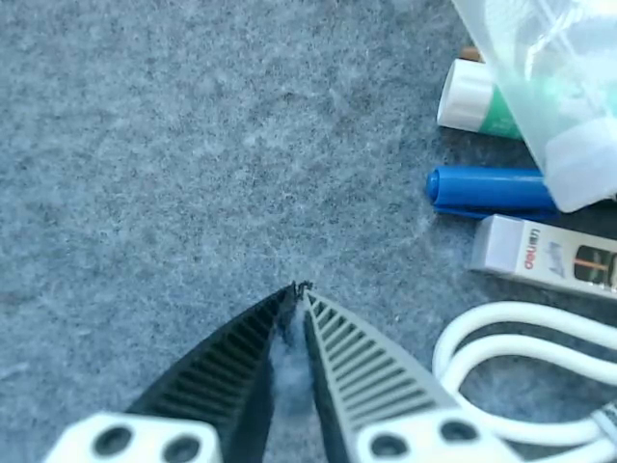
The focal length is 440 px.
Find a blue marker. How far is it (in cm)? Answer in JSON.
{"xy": [491, 190], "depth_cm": 13.0}
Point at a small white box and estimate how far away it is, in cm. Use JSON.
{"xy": [544, 255], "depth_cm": 12.3}
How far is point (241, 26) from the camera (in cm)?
14.8
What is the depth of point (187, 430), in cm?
7.1
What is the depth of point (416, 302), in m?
0.133
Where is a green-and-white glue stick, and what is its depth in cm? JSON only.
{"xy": [475, 100], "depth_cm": 13.1}
